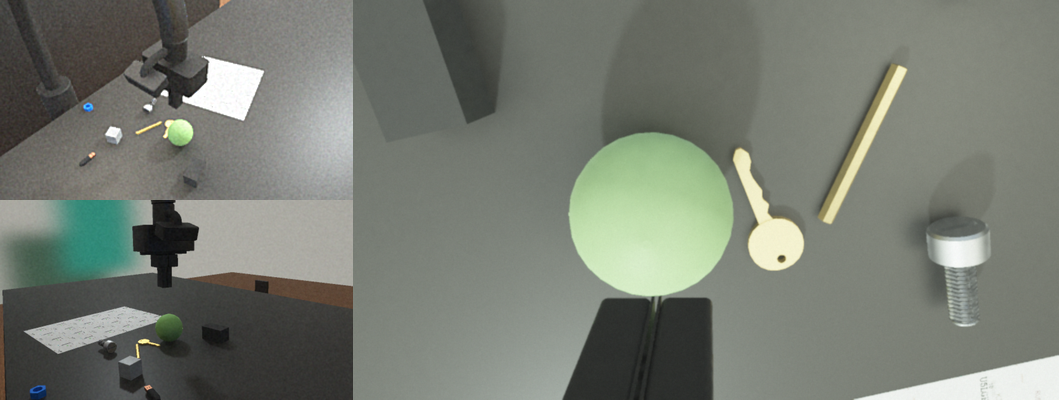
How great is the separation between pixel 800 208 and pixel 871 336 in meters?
0.07

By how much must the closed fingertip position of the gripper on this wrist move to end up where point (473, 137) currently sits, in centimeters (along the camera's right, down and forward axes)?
(-8.0, -5.3, 10.1)

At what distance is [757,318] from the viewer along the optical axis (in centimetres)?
23.3

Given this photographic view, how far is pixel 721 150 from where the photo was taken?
0.687ft

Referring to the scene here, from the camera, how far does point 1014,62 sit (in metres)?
0.20

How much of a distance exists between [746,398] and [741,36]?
0.16 metres

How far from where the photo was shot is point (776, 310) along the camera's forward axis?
232 millimetres

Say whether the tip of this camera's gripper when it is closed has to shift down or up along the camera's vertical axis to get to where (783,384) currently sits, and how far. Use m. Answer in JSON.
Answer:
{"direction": "down", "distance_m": 0.056}

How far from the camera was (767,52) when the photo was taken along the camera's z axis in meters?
0.20

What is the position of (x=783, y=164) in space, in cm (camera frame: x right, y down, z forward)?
(3.1, -1.4, 21.2)

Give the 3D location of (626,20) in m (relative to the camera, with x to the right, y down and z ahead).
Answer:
(-0.029, -0.066, 0.194)

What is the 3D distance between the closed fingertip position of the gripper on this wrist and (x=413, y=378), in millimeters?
186

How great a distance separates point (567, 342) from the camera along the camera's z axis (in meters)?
0.23

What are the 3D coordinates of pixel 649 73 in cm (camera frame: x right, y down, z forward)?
(-2.1, -4.8, 20.0)

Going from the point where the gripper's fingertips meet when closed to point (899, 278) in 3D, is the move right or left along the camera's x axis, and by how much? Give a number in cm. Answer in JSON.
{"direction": "right", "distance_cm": 9.3}

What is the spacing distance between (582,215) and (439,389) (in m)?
0.13

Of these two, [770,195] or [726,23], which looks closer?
[726,23]

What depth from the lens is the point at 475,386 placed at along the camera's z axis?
9.37 inches

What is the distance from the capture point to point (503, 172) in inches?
8.23

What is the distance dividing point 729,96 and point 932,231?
0.10m

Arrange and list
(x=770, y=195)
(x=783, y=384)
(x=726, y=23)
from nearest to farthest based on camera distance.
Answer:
(x=726, y=23), (x=770, y=195), (x=783, y=384)

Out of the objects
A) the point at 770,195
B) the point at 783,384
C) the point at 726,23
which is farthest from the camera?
the point at 783,384

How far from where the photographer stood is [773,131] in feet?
0.68

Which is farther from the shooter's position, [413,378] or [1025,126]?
[413,378]

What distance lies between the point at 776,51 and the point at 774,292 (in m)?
0.10

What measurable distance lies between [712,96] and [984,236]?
0.382 feet
